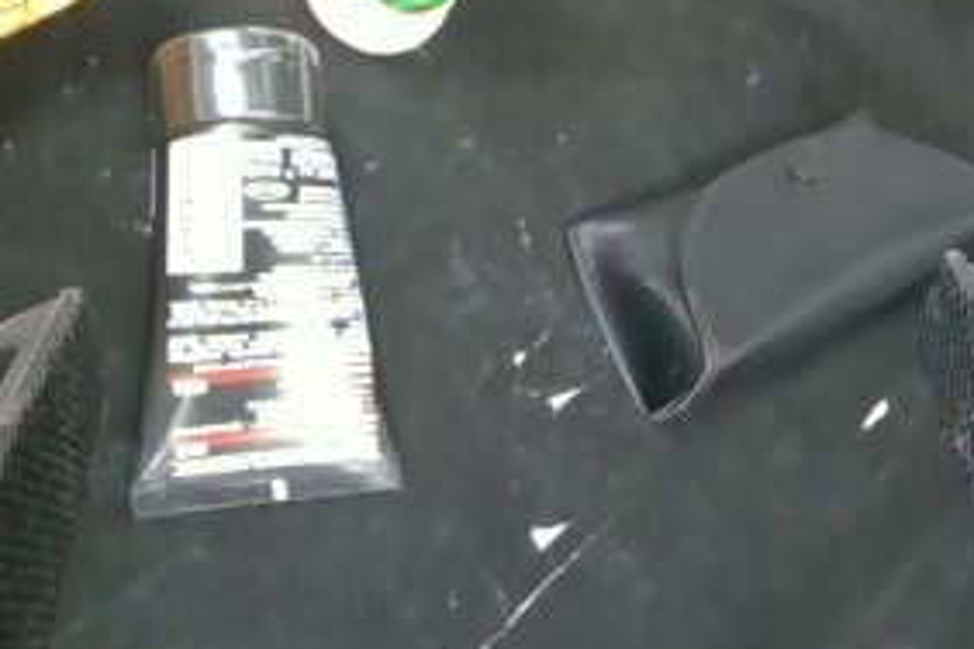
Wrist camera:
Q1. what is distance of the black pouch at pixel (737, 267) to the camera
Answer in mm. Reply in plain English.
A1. From the lens, the black pouch at pixel (737, 267) is about 373 mm away.

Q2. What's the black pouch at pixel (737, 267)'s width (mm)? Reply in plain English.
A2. Measured across, the black pouch at pixel (737, 267) comes to 66 mm.

